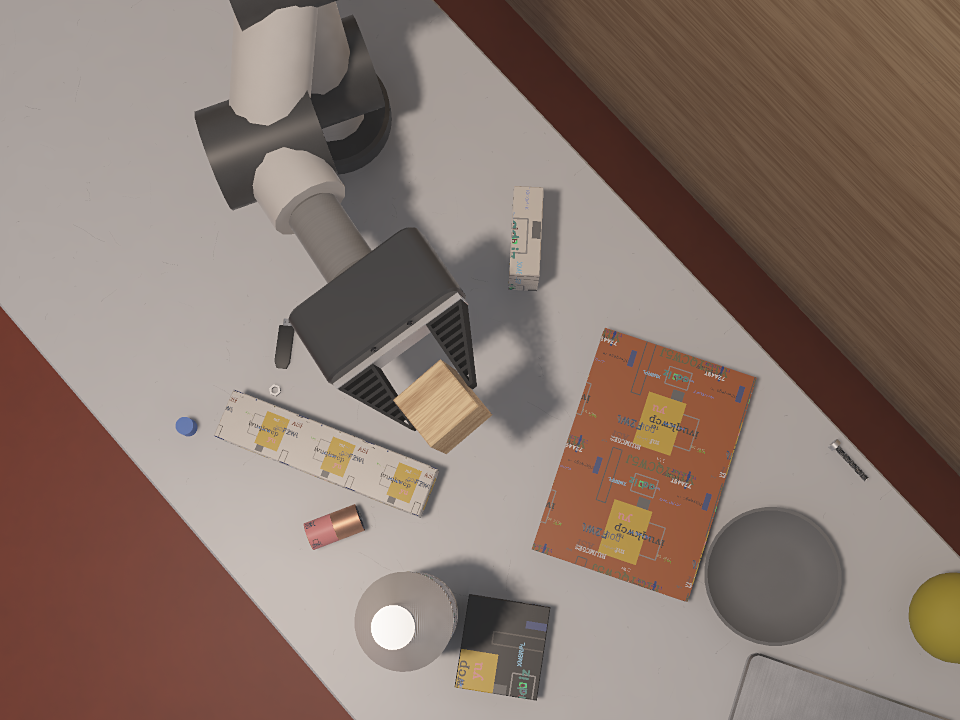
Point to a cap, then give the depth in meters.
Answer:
(186, 426), 1.218 meters

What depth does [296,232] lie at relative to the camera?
1040 mm

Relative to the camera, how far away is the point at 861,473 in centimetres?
121.8

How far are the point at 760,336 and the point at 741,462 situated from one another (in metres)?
0.714

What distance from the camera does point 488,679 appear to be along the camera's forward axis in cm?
117.1

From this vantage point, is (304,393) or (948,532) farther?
(948,532)

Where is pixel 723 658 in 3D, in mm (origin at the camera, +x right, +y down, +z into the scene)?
(220, 270, 1200)

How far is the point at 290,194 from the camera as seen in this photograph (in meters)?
1.024

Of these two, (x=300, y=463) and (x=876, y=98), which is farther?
(x=876, y=98)

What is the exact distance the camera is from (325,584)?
1.213 metres

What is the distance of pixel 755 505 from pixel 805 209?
54.5 cm

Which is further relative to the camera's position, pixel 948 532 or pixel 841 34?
pixel 948 532

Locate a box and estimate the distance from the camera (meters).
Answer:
[526, 238], 1.194 meters

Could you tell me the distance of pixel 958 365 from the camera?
1600 millimetres

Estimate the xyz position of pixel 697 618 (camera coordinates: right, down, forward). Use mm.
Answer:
(198, 235, 1206)

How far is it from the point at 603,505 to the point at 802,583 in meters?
0.195

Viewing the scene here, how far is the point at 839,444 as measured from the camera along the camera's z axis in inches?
48.01

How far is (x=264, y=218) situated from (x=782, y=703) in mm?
654

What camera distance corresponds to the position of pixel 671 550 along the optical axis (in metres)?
1.197
